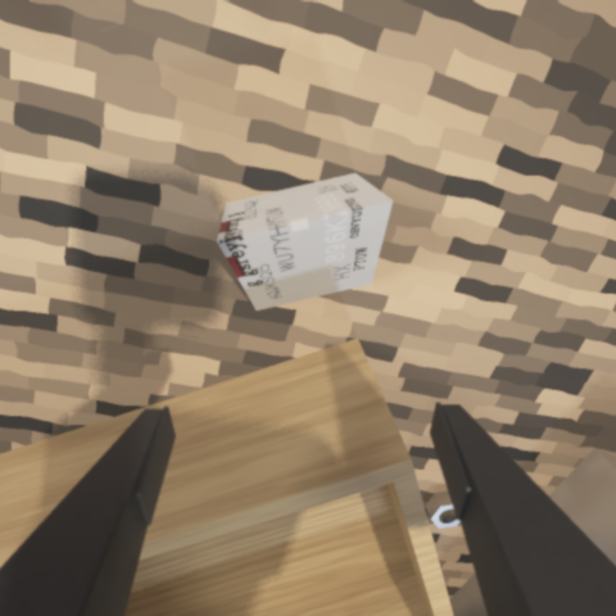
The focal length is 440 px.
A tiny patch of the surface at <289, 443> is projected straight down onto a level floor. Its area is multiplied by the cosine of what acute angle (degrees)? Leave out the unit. 90
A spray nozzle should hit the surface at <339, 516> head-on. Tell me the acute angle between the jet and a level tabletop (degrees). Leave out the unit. 90
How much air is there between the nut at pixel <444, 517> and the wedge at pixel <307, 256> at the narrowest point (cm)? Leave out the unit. 15
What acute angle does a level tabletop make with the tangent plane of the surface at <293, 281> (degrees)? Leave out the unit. 47
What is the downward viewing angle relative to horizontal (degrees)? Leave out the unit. 64
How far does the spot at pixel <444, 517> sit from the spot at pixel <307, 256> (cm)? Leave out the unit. 21
